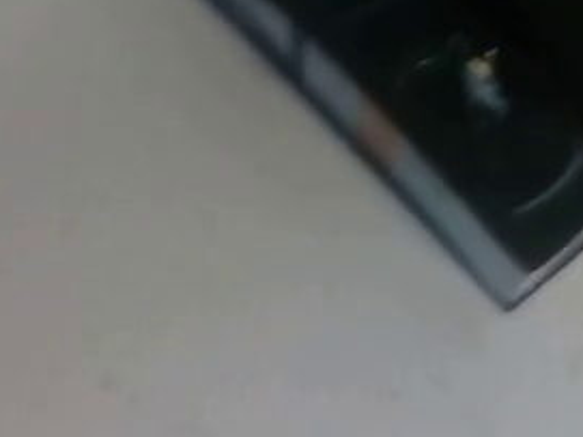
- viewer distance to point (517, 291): 0.358 m
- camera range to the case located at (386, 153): 0.372 m
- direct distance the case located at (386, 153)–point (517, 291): 0.055 m
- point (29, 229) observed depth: 0.381 m
